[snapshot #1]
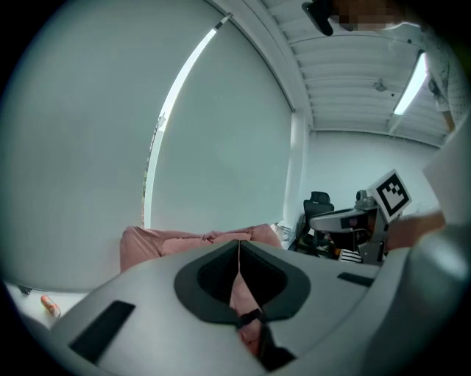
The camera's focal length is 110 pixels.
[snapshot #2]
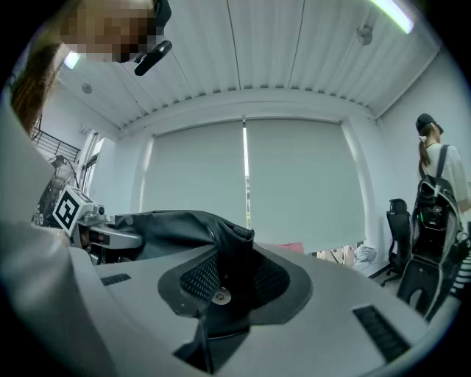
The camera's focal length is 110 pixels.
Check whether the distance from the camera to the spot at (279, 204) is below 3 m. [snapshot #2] Yes
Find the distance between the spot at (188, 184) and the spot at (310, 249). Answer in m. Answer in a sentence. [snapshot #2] The spot at (310, 249) lies at a distance from the spot at (188, 184) of about 2.02 m.
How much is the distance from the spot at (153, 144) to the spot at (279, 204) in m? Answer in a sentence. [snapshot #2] In the real scene, the spot at (153, 144) and the spot at (279, 204) are separated by 2.88 m, point to point.
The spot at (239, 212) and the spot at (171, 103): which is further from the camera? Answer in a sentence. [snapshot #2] Of the two, the spot at (239, 212) and the spot at (171, 103), the farther is the spot at (171, 103).
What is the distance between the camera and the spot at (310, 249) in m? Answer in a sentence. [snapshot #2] The depth of the spot at (310, 249) is 1.20 m.
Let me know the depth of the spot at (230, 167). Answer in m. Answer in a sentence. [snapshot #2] The z-distance from the camera to the spot at (230, 167) is 1.65 m.
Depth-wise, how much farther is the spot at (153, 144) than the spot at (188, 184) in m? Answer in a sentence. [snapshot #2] The camera's distance to the spot at (153, 144) is greater than its distance to the spot at (188, 184) by 0.42 m.
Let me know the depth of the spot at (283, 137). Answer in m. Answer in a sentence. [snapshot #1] The distance from the camera to the spot at (283, 137) is 1.47 m.
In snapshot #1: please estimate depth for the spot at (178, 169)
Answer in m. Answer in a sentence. The picture puts the spot at (178, 169) at a depth of 0.52 m.
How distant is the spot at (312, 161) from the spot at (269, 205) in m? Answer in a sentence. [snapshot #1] The Euclidean distance from the spot at (269, 205) to the spot at (312, 161) measures 1.83 m.
